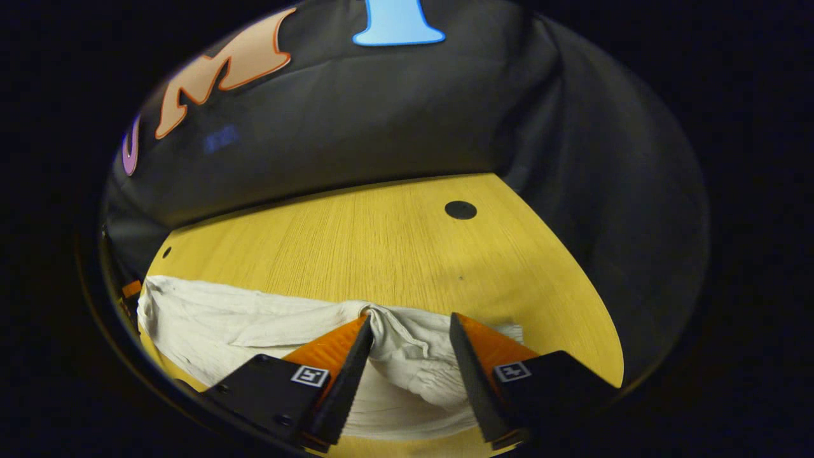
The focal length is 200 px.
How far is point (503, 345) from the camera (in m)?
0.087
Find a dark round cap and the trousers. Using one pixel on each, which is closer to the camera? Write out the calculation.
Dark round cap: at (460, 208), depth ≈ 34.4 cm
Trousers: at (267, 324), depth ≈ 17.1 cm
Comparison: 17.1 < 34.4
Closer to the camera: trousers
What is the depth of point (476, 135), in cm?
32.9
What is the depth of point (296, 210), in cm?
34.9
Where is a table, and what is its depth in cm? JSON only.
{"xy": [382, 242], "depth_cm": 28.5}
